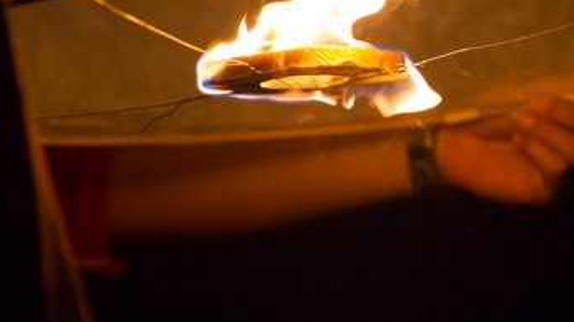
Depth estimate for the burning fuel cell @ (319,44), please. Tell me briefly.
Close to 37.7 centimeters.
